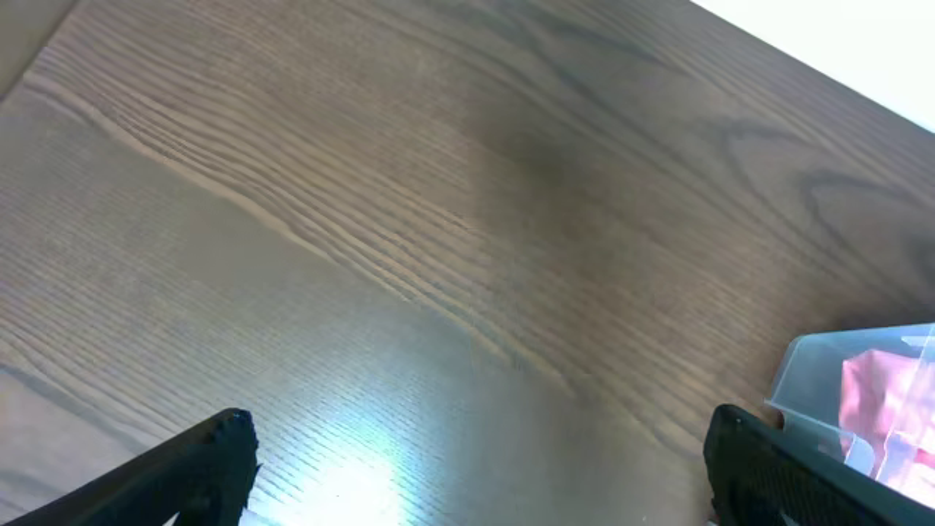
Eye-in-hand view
How far in the gripper's pointing direction does the container at (881, 452) lie beyond the fingertips? Answer: Around 6.0 inches.
Where's the pink garment at (887, 380) relative to the claw, left or right? Answer: Right.
To get my fingers lined up with the container at (881, 452), which way and how far do I move sideways? Answer: Right 10.6 inches.
In gripper-forward terms, how far away is the pink garment at (887, 380) from the tips? Answer: Around 7.1 inches.
In this camera frame, is the container at (881, 452) above or below where the gripper is pointing, i.e. should it move up or down? Answer: Down.
